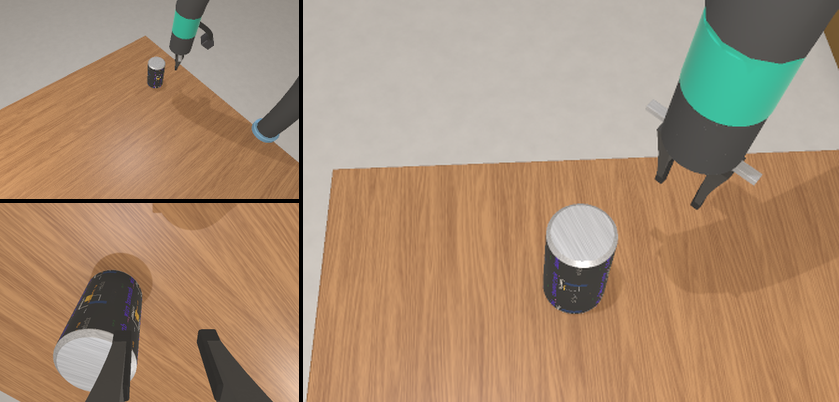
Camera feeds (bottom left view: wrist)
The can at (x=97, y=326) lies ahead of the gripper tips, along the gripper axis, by 6 centimetres.
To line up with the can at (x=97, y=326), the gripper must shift left.
